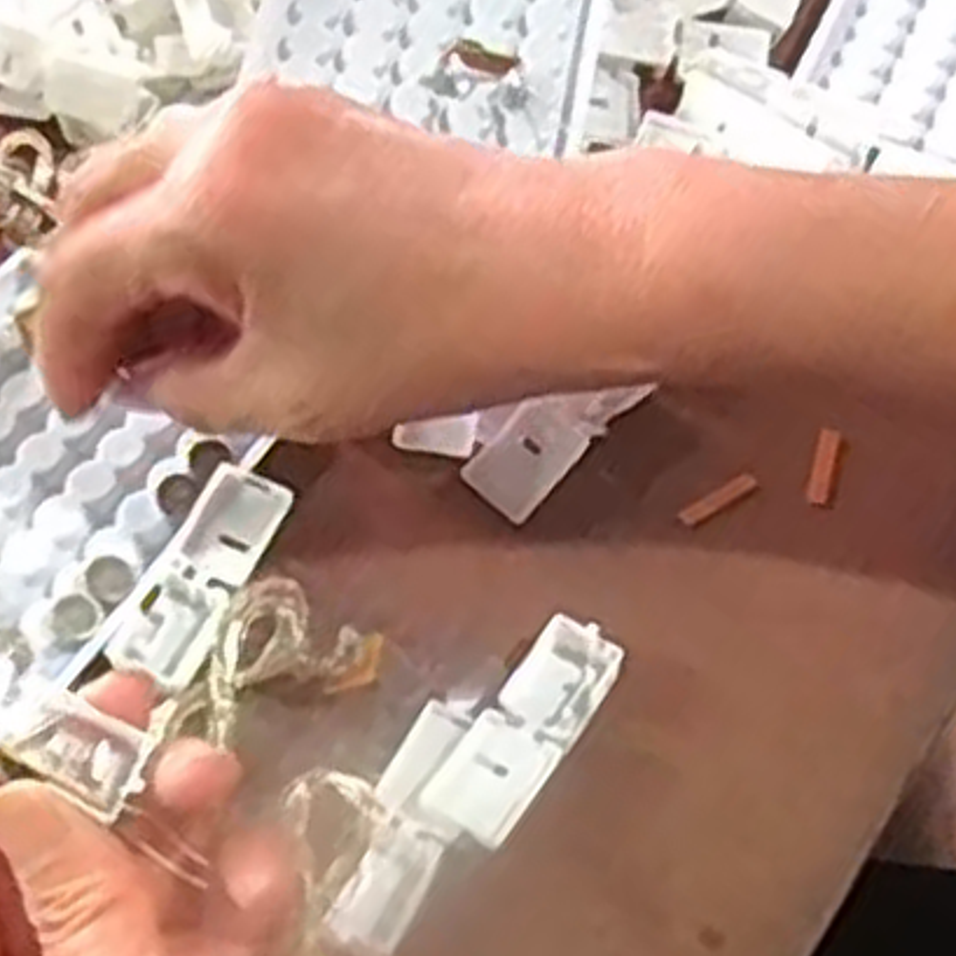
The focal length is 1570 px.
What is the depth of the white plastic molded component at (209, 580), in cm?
36.5
